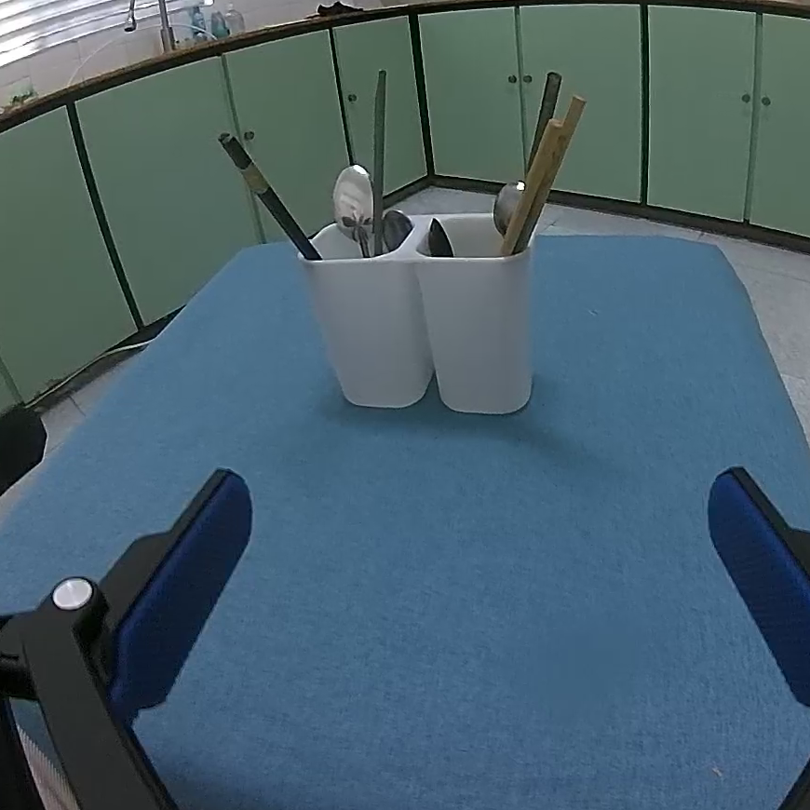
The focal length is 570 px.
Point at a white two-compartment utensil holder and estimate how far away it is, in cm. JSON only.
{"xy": [476, 292], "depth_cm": 34.6}
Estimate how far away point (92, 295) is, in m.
1.31
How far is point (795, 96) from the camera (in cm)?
141.0
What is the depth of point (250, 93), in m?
1.54
